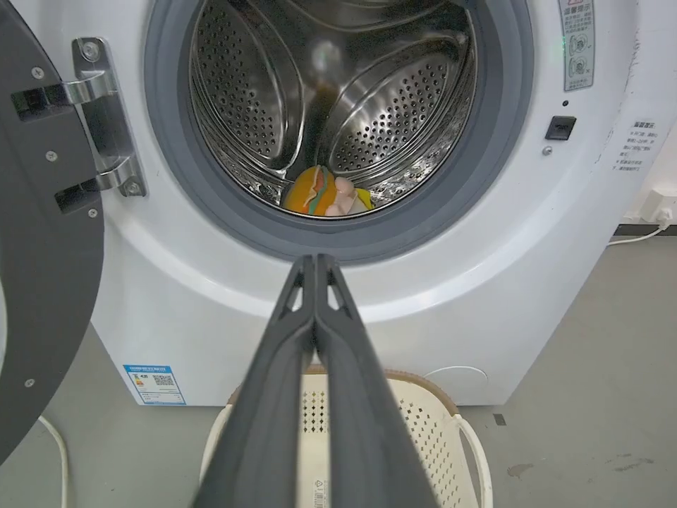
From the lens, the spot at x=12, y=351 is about 25cm away.
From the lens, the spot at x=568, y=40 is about 28cm away.
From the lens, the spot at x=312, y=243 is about 41cm away.
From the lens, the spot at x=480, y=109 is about 33cm away.
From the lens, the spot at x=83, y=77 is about 27cm away.
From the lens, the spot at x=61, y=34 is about 25cm away.
